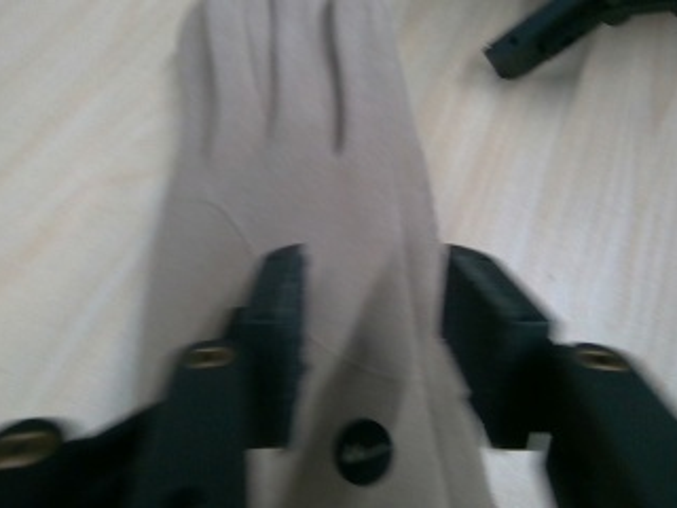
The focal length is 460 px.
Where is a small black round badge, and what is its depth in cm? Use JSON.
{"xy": [362, 449], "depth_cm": 12.1}
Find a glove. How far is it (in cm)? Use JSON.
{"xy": [309, 138], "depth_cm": 18.0}
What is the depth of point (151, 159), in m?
0.172
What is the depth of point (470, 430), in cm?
12.7
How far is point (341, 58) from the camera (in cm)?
19.8
